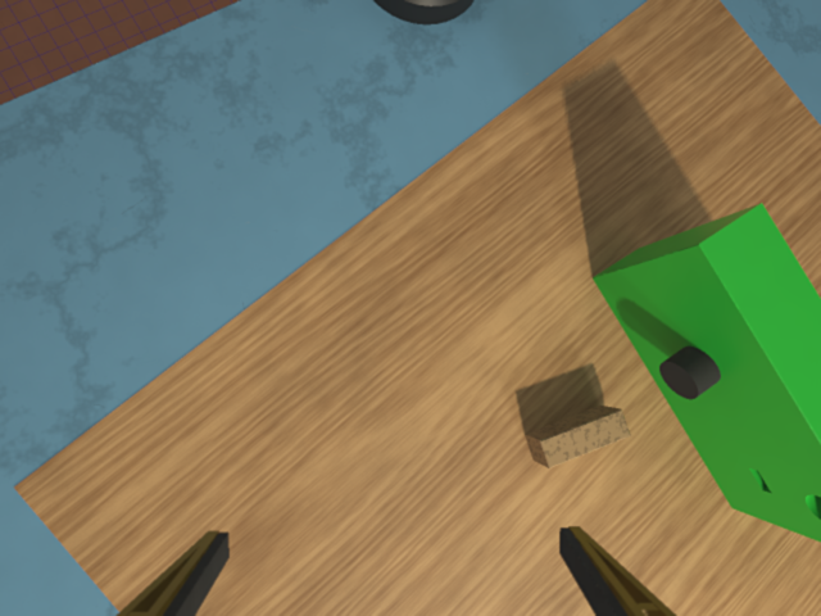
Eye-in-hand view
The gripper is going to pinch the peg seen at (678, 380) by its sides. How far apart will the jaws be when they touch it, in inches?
1.0 inches.
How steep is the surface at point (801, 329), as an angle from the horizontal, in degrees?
0°.
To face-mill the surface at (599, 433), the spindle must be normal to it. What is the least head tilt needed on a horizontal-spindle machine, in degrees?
90°.
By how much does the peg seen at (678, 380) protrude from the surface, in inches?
0.7 inches.
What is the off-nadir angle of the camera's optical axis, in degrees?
11°.
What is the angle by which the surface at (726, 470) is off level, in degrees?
90°.
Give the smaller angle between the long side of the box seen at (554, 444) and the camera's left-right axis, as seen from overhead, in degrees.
18°.
